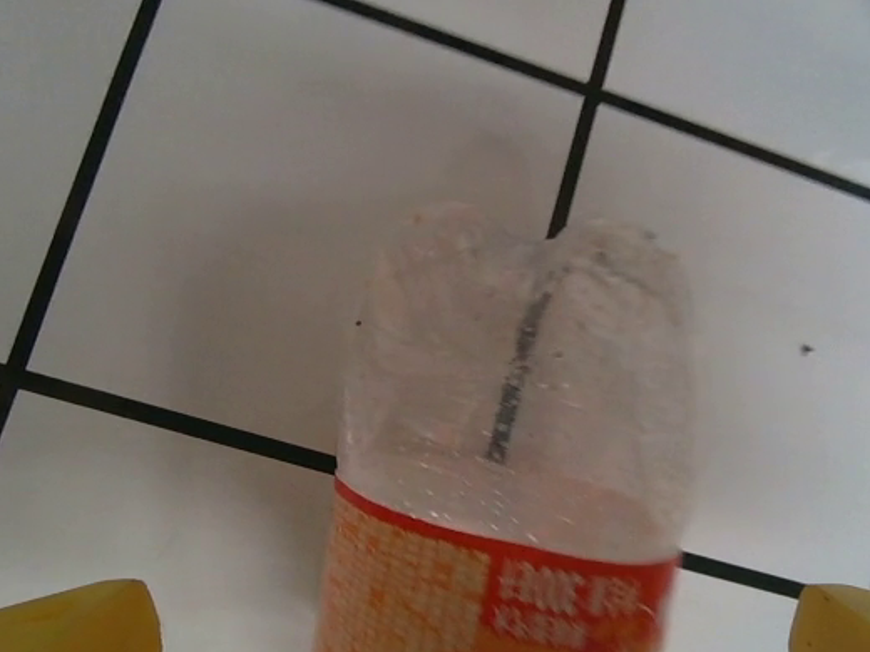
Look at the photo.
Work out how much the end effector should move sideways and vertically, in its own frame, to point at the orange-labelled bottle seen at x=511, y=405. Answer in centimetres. It's 0.6 centimetres right and 2.1 centimetres up in the gripper's frame.
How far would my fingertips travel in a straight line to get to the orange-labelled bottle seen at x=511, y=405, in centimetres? Around 3.2 centimetres, I'd say.
